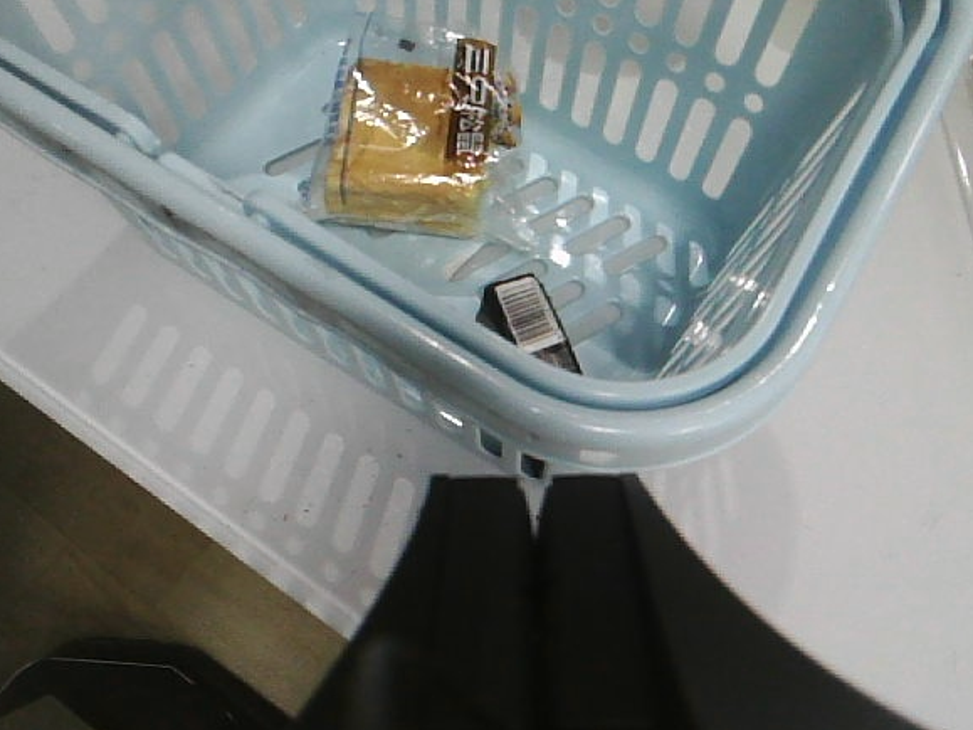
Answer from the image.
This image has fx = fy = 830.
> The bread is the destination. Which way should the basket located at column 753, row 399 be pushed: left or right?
left
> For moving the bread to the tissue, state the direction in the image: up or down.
down
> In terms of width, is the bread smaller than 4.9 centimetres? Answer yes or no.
no
